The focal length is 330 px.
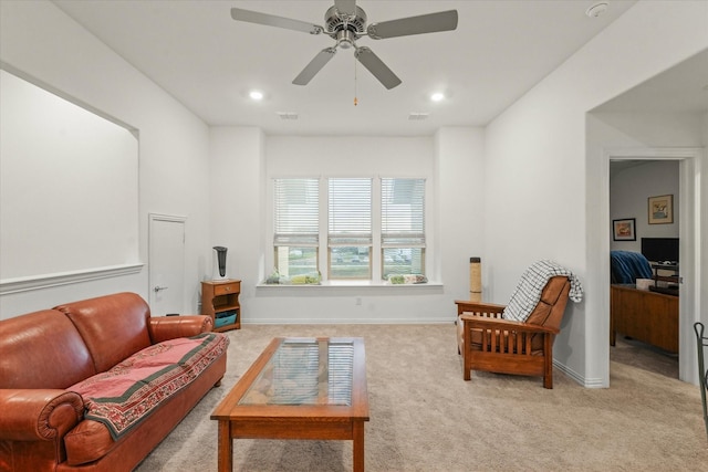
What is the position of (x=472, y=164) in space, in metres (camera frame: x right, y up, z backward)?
(1.83, 1.11, -5.03)

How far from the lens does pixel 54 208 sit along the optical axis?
2809mm

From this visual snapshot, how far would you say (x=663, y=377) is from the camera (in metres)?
3.08

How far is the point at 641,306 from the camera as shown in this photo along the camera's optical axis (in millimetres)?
3764

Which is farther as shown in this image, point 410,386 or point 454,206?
point 454,206

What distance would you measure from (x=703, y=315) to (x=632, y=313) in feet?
3.39

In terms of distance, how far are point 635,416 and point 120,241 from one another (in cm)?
473

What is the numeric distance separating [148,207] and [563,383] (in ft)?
14.7

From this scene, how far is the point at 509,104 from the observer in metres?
4.18

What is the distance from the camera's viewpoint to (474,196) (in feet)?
16.5

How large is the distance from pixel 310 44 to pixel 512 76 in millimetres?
2131

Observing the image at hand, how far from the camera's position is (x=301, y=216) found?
5453 millimetres

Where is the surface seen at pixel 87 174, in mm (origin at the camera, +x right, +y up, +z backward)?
(-2521, 587, -3102)

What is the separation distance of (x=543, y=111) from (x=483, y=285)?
8.38ft

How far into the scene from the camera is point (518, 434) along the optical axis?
7.30 ft

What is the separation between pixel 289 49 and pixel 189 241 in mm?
2775

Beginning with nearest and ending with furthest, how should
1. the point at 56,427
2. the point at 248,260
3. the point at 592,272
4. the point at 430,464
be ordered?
1. the point at 56,427
2. the point at 430,464
3. the point at 592,272
4. the point at 248,260

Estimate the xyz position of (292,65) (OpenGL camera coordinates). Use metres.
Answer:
(-0.61, 1.69, -3.24)

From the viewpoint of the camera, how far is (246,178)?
16.4 feet

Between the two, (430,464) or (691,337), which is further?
(691,337)

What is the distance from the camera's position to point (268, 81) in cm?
356

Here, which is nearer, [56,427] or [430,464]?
[56,427]

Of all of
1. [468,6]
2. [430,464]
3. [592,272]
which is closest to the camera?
[430,464]
